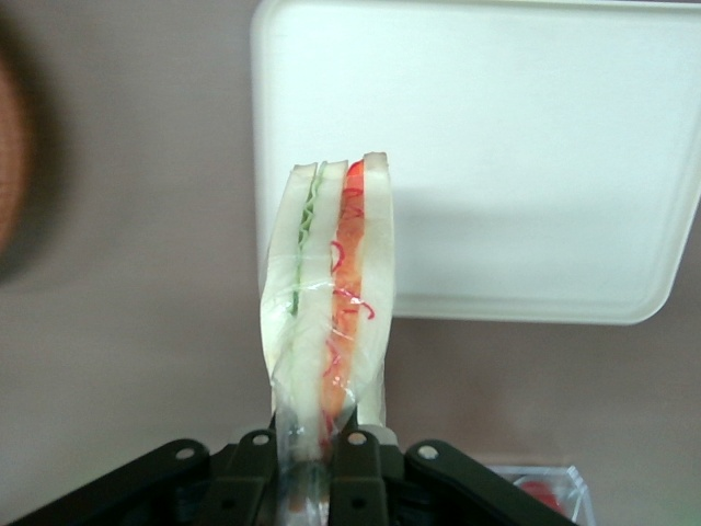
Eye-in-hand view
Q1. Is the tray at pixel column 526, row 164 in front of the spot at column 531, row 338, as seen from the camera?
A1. yes

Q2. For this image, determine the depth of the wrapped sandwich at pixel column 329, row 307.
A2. It's roughly 14.2 cm from the lens.

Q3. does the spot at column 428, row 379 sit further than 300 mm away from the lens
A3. yes

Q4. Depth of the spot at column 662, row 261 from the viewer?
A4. Looks like 39.0 cm.

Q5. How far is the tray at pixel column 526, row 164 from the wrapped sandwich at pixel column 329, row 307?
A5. Best guess: 28.9 cm.

